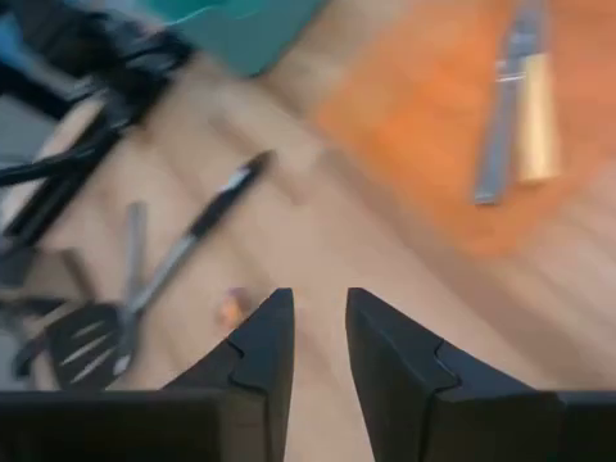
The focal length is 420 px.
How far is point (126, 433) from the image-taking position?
3.4 cm

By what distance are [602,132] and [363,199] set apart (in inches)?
7.15

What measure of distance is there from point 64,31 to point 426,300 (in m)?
0.512

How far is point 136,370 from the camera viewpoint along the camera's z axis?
17.58 inches

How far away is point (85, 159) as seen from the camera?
1.975ft

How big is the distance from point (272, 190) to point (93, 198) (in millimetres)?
323

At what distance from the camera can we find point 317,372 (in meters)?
0.349

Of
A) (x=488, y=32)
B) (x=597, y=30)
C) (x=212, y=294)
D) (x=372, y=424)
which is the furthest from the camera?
(x=212, y=294)

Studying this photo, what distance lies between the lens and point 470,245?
0.323m

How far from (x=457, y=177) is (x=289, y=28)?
27.1 centimetres

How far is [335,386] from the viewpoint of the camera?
33.7 cm

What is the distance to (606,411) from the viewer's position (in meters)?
0.037

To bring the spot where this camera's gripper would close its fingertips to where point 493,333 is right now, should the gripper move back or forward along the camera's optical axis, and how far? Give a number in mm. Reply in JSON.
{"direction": "forward", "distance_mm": 188}

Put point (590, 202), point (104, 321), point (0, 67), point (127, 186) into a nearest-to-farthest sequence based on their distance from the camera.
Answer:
point (590, 202), point (104, 321), point (127, 186), point (0, 67)

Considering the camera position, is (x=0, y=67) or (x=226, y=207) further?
(x=0, y=67)

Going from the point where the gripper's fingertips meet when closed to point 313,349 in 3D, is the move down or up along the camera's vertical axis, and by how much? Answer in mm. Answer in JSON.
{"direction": "down", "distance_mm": 83}

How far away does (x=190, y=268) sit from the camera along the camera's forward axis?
456mm

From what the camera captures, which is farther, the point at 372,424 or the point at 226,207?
the point at 226,207

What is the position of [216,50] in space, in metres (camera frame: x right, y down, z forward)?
(-0.103, -0.201, 0.459)

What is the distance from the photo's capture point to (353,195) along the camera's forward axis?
1.270ft

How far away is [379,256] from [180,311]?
226mm

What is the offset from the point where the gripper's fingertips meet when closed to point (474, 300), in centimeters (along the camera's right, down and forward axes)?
(11.6, 3.2, 20.0)

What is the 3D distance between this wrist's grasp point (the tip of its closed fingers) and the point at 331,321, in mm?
256

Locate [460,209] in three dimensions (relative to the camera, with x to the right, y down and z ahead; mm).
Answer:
(120, -17, 336)

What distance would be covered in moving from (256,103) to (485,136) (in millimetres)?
263

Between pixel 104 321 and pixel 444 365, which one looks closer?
pixel 444 365

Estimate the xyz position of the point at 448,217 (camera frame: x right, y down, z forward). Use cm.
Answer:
(11.2, -1.1, 33.9)
